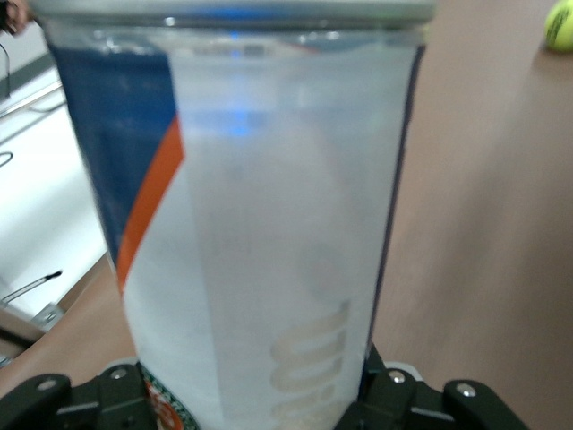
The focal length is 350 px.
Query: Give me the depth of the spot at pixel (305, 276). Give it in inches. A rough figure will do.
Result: 3 inches
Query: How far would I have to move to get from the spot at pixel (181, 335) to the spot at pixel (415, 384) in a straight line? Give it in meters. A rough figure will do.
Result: 0.07 meters
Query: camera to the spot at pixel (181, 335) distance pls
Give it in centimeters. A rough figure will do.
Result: 9 centimeters
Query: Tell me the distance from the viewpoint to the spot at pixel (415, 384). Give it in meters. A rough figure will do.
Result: 0.11 meters
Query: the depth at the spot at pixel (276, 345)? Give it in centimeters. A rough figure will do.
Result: 9 centimeters
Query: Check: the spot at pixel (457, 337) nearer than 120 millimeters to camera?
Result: no
